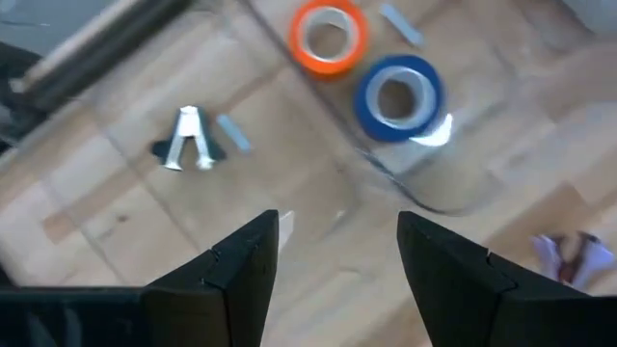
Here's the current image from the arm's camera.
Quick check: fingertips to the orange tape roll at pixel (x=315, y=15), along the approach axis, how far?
Approximately 6.9 inches.
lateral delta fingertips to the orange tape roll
0.3 inches left.
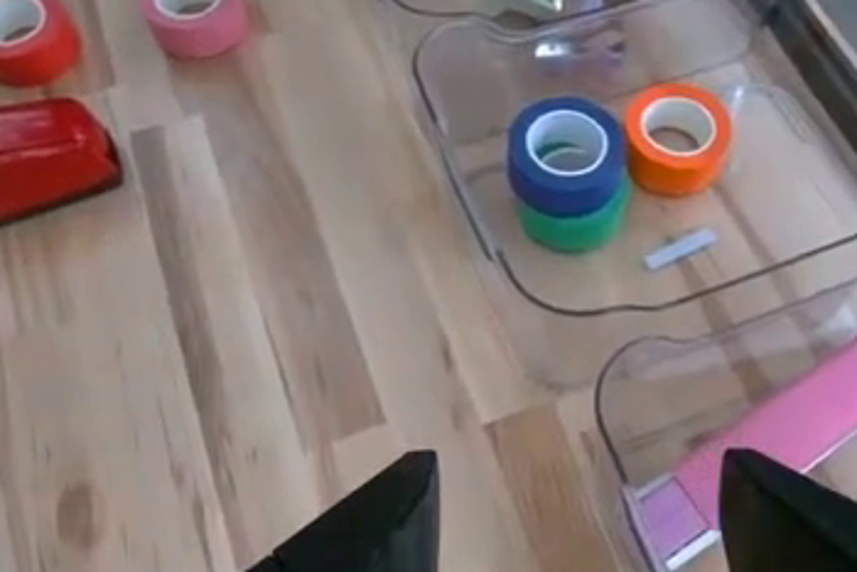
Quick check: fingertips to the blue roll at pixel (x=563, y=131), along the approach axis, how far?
Approximately 13.6 inches.
